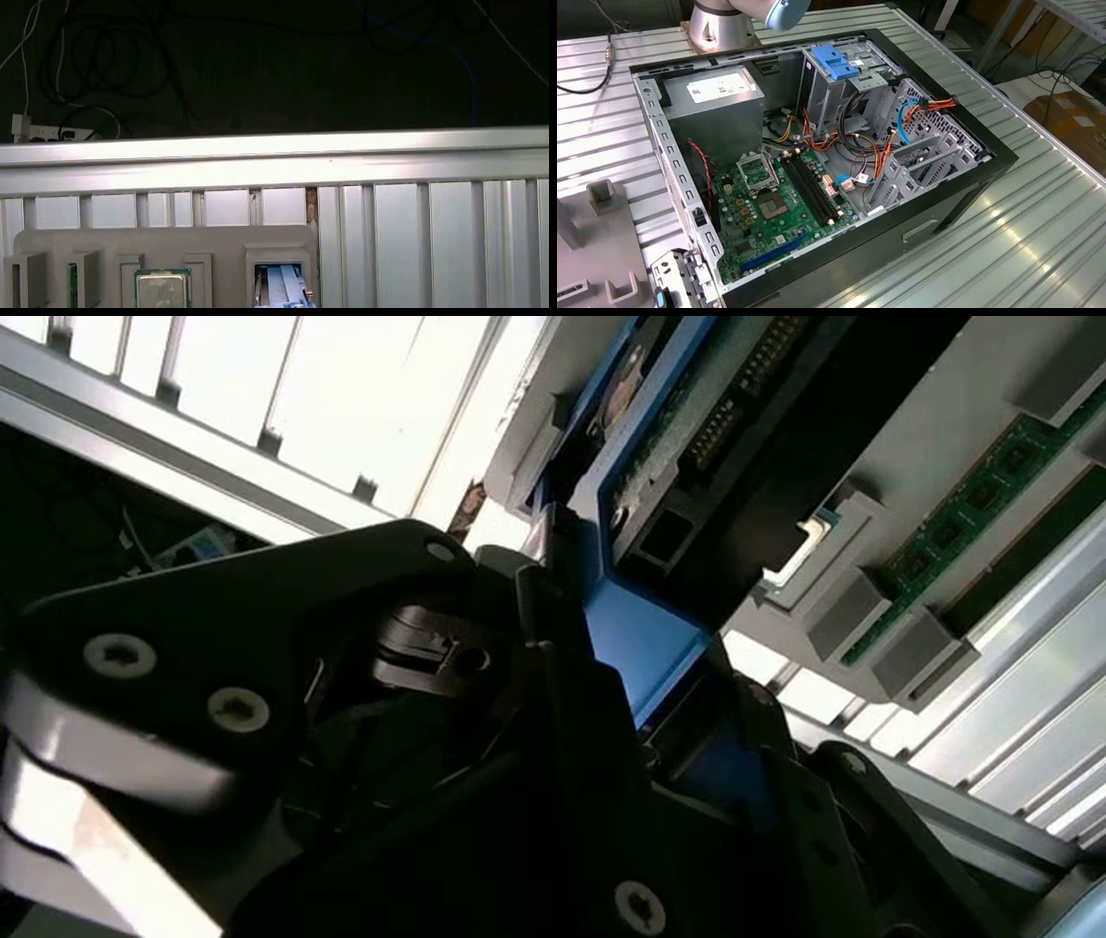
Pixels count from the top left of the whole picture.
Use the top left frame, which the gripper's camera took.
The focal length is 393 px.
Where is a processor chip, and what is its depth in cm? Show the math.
Pixel: (162, 296)
Opposite edges: (135, 298), (189, 296)
Span in pixels = sqrt((189 - 135)**2 + (298 - 296)**2) = 54 px
Physical span ~ 3.6 cm
Distance = focal length * physical span / span in pixels = 393 * 3.6 / 54 = 26.2 cm
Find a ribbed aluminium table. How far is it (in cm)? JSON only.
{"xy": [425, 246], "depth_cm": 27.9}
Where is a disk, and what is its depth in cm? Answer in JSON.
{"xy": [281, 285], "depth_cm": 19.2}
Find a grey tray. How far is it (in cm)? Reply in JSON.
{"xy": [59, 246], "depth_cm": 26.4}
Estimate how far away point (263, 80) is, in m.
1.10
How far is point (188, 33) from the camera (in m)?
1.10
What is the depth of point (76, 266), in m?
0.25
